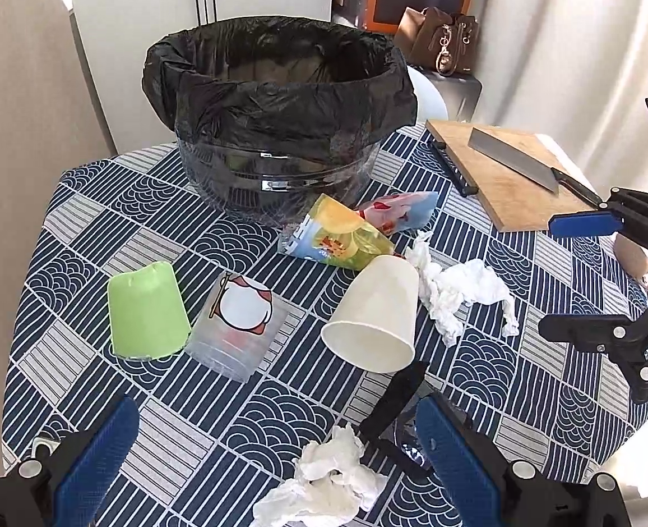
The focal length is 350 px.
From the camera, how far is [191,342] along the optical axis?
0.799 feet

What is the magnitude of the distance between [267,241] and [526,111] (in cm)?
103.6

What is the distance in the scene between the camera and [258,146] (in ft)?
0.84

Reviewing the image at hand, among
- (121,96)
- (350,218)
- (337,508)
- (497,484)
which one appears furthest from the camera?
(121,96)

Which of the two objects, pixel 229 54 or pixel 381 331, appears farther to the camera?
pixel 229 54

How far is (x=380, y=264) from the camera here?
315mm

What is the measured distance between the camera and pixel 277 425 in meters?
0.26

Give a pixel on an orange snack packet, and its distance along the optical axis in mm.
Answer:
(338, 241), 325 mm

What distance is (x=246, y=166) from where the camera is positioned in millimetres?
293

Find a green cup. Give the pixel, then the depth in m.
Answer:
(146, 310), 0.276 m

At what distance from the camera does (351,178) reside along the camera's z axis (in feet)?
1.13

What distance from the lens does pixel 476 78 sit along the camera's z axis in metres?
1.08

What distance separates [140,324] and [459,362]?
304 mm

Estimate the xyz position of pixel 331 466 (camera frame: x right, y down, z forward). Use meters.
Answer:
(0.009, 0.144, 0.219)

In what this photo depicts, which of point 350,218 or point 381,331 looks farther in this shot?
point 350,218

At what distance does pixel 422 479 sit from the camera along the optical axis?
22.6 cm

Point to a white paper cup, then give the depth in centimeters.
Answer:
(375,322), 26.0 centimeters

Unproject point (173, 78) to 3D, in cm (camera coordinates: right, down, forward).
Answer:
(-12.1, -16.3, 24.6)

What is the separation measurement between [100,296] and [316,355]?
0.23m

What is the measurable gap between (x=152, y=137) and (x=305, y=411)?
4.939ft

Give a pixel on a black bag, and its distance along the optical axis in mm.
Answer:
[277,86], 228 mm

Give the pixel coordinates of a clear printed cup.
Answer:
(235, 328)

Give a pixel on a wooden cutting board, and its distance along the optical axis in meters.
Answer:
[507, 182], 0.481 meters
